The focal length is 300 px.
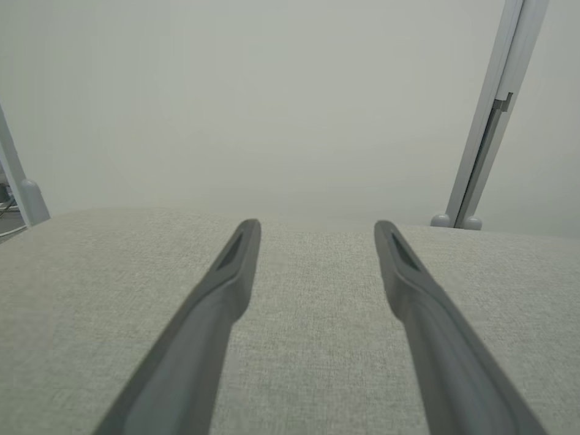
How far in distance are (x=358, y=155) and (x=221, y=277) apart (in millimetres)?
569

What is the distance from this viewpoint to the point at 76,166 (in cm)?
74.5

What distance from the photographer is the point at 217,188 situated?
2.320 feet

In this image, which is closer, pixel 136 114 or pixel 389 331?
pixel 389 331

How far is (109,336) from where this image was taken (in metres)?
0.22

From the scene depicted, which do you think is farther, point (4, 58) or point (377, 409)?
point (4, 58)

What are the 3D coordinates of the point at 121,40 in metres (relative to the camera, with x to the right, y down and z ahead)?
(-0.312, -0.330, 0.579)

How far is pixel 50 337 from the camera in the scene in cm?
22.2

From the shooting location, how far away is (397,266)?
3.14 inches

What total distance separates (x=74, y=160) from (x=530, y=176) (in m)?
1.01

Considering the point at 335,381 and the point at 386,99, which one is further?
the point at 386,99

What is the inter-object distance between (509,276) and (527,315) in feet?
0.18

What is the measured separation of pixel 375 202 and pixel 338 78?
0.27 metres

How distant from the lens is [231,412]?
0.560ft

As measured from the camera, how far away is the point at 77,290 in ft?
0.87

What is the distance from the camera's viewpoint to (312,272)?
275mm

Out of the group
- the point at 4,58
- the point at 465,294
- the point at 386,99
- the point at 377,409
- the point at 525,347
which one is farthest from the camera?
the point at 4,58

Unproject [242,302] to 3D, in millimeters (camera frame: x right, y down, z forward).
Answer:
(-12, 23, 84)

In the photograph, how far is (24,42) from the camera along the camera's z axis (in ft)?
2.02

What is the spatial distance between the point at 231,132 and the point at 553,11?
61.6cm

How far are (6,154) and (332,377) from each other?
0.95m

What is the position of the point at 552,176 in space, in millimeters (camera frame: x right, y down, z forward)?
(544, -85, 558)

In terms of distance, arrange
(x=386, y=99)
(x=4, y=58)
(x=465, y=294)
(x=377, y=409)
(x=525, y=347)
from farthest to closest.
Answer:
1. (x=4, y=58)
2. (x=386, y=99)
3. (x=465, y=294)
4. (x=525, y=347)
5. (x=377, y=409)
